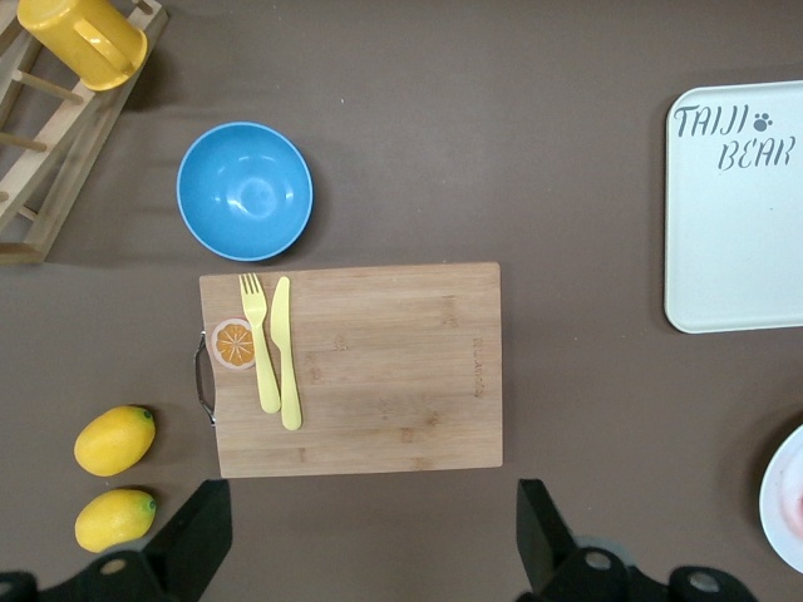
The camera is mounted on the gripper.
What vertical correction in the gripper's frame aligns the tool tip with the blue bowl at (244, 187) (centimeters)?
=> Shift 15.8 centimeters up.
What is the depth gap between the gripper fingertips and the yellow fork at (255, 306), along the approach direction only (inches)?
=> It's 14.6 inches.
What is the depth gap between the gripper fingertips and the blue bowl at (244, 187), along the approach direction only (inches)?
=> It's 14.5 inches.
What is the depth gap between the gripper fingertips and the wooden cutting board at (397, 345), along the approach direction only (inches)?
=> It's 15.0 inches.
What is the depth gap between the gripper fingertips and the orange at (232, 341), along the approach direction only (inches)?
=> It's 14.8 inches.
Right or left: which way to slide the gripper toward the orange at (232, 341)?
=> Should be left.
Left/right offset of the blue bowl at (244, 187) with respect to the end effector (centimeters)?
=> Looks like 16.3 centimeters to the left.
